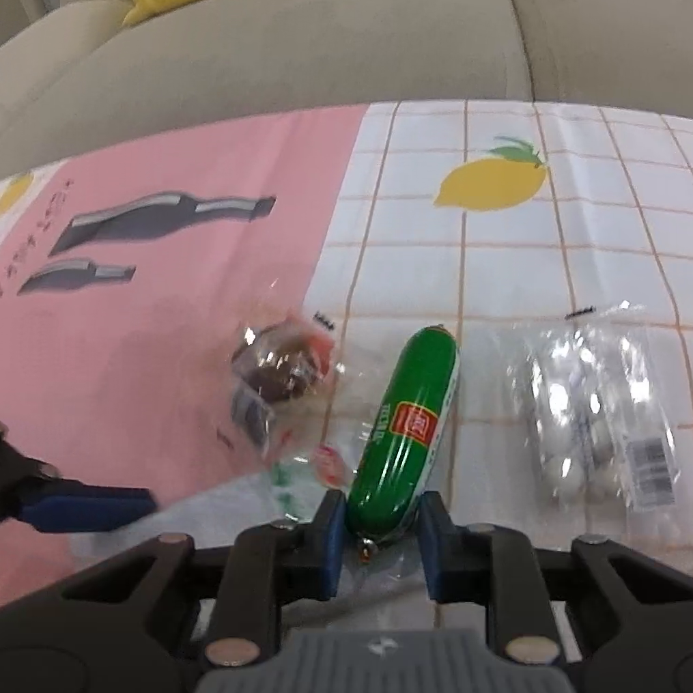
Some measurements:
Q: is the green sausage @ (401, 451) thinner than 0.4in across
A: no
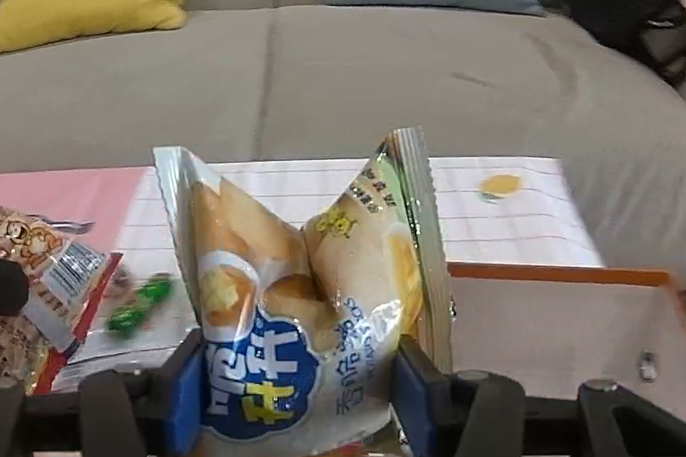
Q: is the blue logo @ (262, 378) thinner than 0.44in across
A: no
